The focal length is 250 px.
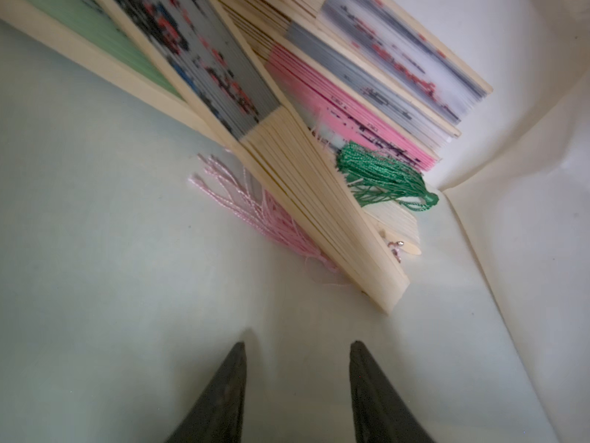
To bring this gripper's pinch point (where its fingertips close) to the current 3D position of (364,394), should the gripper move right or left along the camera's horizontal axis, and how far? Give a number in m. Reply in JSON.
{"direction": "right", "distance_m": 0.021}

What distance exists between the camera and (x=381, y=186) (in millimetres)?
167

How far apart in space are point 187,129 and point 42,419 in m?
0.111

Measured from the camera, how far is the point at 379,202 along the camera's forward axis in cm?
17.0

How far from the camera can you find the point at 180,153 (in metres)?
0.114

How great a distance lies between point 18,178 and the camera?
8.2cm

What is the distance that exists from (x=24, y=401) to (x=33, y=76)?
10.5 cm

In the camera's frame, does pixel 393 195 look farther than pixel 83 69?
Yes

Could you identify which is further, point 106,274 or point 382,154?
point 382,154

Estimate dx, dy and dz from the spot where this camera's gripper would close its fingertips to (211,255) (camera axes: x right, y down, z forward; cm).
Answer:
(-3.7, -3.5, 1.8)

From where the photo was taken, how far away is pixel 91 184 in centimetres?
9.3

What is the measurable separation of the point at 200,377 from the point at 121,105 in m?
0.112

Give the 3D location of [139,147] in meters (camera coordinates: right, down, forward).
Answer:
(-0.067, -0.030, 0.105)

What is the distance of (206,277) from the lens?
0.111 meters

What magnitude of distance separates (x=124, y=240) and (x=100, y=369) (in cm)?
4.3

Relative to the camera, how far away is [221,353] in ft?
0.357

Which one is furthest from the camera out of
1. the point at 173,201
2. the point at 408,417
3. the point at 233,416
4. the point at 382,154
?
the point at 382,154

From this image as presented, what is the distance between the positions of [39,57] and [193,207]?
0.077 metres

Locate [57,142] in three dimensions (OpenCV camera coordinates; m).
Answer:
(-0.089, -0.027, 0.090)

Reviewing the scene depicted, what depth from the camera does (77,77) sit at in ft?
0.320

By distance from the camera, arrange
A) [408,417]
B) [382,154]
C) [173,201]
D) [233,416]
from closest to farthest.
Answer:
[408,417] < [233,416] < [173,201] < [382,154]

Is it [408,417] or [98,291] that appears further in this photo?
[98,291]

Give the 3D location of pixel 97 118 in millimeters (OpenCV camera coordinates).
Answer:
(-81, -39, 98)

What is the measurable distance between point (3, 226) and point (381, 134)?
17.7 cm

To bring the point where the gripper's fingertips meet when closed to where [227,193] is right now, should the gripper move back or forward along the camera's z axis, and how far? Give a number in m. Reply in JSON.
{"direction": "forward", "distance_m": 0.028}

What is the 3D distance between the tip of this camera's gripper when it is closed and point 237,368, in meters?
0.021

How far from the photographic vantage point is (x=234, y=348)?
91mm
